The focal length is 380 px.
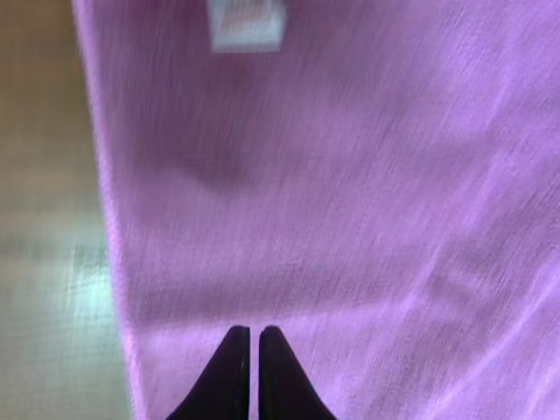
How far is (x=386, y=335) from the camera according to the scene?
0.164 m

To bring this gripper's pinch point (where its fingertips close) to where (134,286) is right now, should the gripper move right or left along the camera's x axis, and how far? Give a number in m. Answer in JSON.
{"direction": "left", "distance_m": 0.045}

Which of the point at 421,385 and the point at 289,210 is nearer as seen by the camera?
the point at 289,210

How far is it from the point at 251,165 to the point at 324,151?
2.7 cm

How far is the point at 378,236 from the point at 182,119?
0.085 meters

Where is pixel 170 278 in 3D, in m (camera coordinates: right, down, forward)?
(-0.040, 0.025, 0.135)

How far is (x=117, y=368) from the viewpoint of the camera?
0.143 m

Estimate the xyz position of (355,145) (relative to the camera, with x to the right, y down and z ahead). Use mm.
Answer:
(27, -23, 139)

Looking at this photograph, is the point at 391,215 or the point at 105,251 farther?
the point at 391,215

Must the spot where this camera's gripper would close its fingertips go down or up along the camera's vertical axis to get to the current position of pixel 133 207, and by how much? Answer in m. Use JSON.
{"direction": "up", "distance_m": 0.035}

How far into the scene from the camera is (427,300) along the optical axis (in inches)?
6.45

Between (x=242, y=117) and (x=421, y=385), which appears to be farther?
(x=421, y=385)

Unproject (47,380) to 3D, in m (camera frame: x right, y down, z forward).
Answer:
(-0.089, 0.065, 0.137)

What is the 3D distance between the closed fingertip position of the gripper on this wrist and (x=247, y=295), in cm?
4.9

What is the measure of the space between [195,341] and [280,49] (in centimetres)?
11.0

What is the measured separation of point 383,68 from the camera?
0.134m

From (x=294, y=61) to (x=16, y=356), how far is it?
145 mm

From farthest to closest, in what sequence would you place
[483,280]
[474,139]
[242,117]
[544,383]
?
[544,383] → [483,280] → [474,139] → [242,117]

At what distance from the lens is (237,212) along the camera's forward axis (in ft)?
0.439

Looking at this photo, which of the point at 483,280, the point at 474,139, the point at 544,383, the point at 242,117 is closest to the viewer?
the point at 242,117

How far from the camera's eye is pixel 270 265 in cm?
14.2

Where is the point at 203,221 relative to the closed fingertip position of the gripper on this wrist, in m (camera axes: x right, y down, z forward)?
(-0.019, -0.030, 0.037)

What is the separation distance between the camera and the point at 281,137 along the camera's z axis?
0.132 metres

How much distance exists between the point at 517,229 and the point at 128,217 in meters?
0.156

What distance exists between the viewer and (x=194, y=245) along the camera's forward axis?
5.26 inches

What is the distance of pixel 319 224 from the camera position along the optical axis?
0.143 metres

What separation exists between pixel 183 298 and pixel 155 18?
9.5cm
